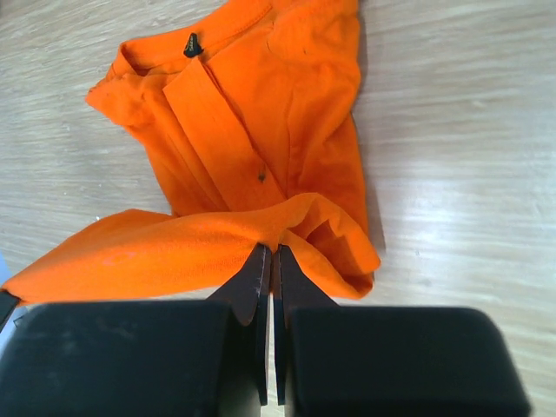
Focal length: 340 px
Give me the range from the camera to the spot at pixel 442,69.
roughly 7.6 inches
Where in the image can you see the table?
460,174
